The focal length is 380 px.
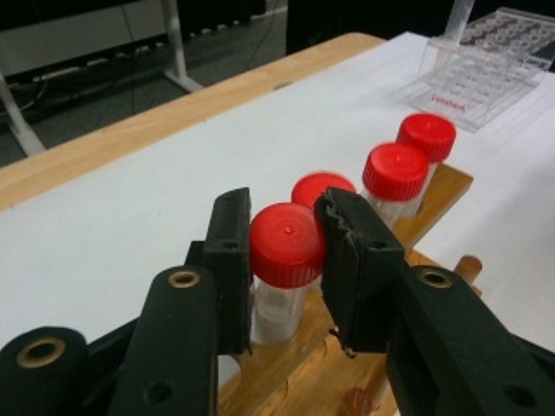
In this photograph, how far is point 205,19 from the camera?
2249 mm

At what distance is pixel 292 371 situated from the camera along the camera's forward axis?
13.0 cm

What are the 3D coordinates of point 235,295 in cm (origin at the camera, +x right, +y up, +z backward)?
(-0.9, -1.8, -7.6)

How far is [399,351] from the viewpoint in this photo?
0.073 m

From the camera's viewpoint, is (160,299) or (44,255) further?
(44,255)

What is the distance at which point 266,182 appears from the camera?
33.0 centimetres

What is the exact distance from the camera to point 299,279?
86mm

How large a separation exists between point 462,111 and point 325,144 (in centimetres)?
15.2

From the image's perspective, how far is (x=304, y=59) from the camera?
22.78 inches

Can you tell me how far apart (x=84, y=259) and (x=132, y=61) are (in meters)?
2.053

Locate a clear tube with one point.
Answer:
(283, 243)

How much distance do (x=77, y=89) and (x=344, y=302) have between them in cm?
205.2

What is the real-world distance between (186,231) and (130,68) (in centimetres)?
195.4

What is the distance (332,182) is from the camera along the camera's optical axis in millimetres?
105

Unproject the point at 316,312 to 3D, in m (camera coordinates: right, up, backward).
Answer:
(0.014, -0.039, -0.140)

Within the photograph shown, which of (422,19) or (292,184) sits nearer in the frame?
(292,184)

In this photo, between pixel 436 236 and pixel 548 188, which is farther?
pixel 548 188

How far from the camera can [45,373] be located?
0.168 feet
